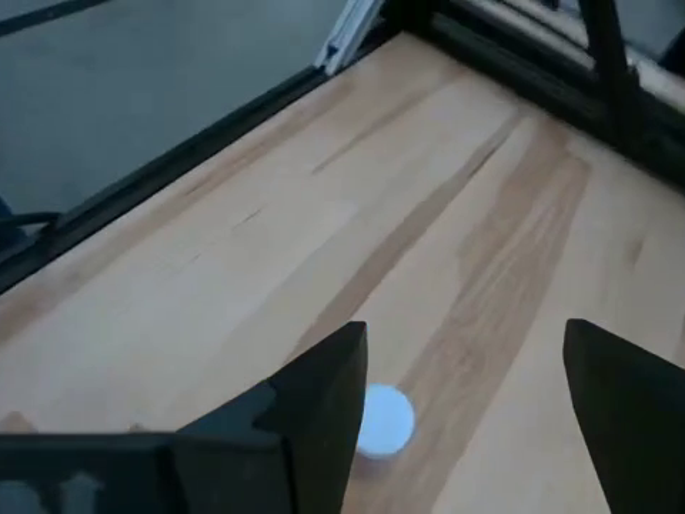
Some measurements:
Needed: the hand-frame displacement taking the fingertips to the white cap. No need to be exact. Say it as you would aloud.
Two centimetres to the left / six centimetres down / five centimetres forward

